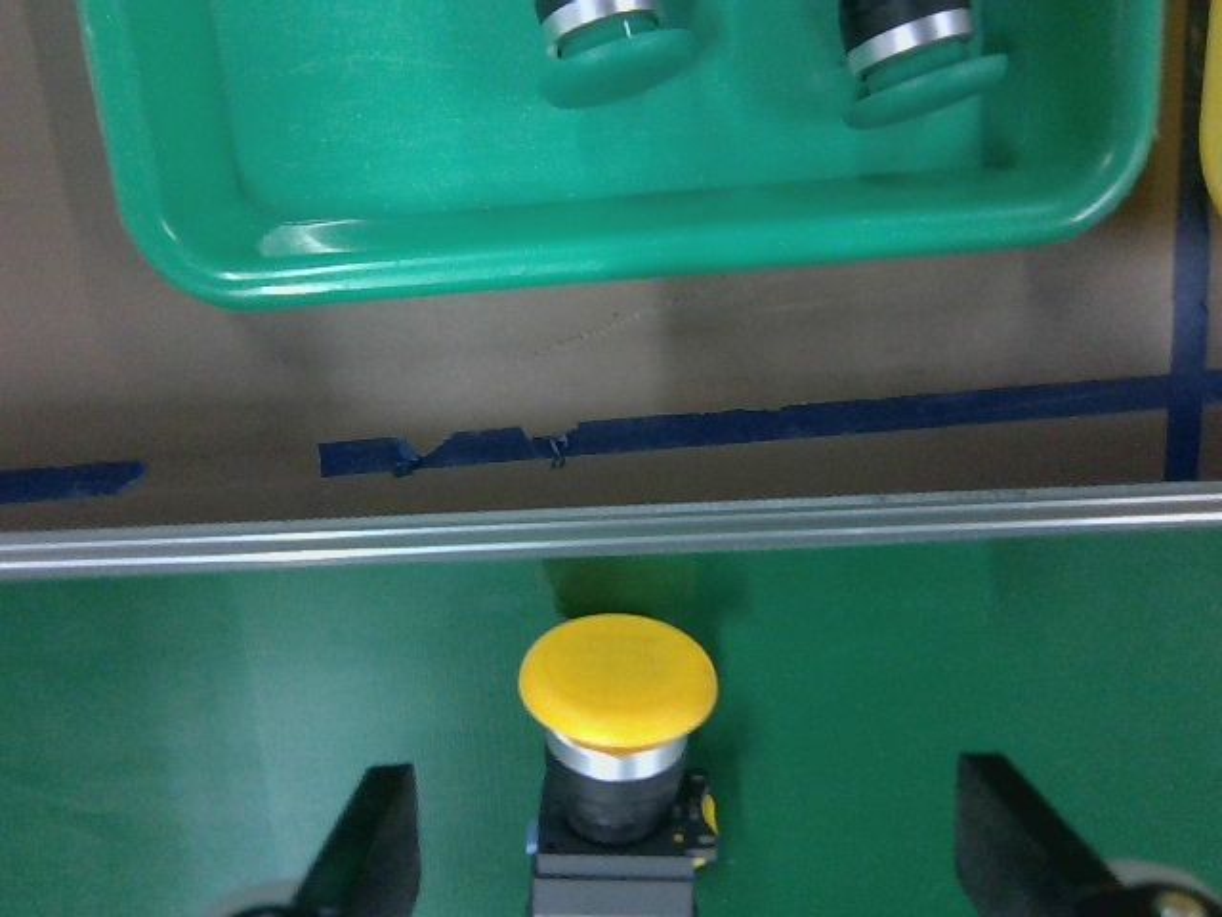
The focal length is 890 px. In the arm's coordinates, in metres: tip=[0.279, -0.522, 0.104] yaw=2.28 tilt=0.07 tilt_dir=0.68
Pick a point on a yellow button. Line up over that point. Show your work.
Yellow button: pixel (617, 682)
Spot straight below the gripper: (672, 713)
Offset right in the image: about -0.012 m
Offset up in the image: about 0.005 m
Image right, in the arm's axes = (cos(yaw), sin(yaw)) = (cos(2.28), sin(2.28)) = (-0.651, 0.759)
Image up, in the arm's axes = (-sin(yaw), cos(yaw)) = (-0.759, -0.651)
Move = offset right * image right + offset up * image up = -0.012 * (-0.651, 0.759) + 0.005 * (-0.759, -0.651) = (0.004, -0.012) m
Target = tip + move = (0.279, -0.522) + (0.004, -0.012) = (0.283, -0.534) m
Distance to move = sqrt(0.004^2 + (-0.012)^2) = 0.013 m
Already lined up (within 0.02 m)? 0.013 < 0.02, so yes
